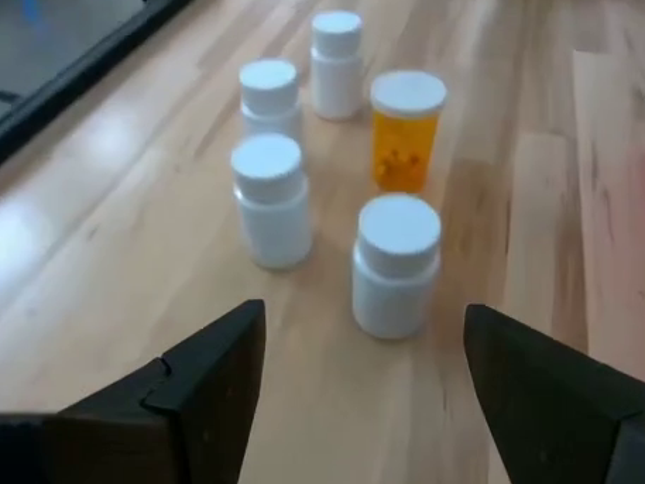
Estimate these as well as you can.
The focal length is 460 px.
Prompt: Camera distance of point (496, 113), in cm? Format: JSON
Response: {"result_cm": 36.7}

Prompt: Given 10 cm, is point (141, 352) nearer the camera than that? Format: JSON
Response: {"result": false}

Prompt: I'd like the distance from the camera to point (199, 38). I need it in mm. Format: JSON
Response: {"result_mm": 469}

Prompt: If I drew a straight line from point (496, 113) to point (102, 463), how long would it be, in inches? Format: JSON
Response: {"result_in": 15.1}

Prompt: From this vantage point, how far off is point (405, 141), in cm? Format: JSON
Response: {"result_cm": 27.9}

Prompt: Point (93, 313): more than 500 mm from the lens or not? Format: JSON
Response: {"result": false}

